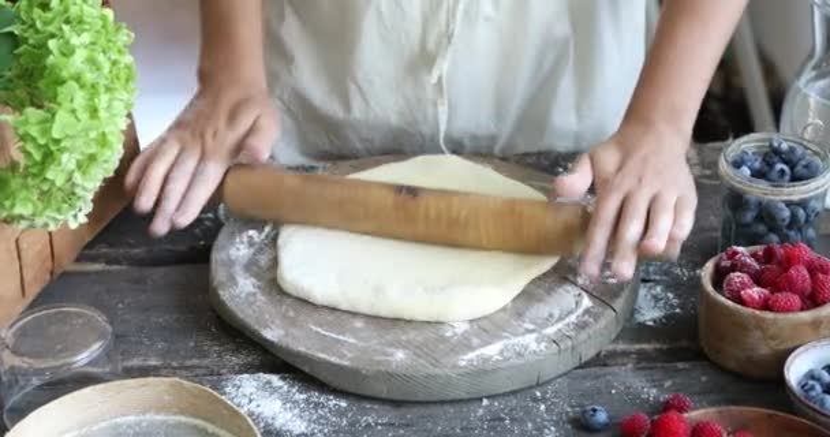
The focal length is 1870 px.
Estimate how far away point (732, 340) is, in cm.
134.7
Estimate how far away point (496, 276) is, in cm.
141.2
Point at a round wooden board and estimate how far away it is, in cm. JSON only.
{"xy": [415, 346], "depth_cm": 135.9}
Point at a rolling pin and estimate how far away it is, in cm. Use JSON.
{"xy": [406, 212], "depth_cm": 145.3}
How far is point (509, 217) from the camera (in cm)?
143.2
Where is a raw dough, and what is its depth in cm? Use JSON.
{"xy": [408, 261], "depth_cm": 144.2}
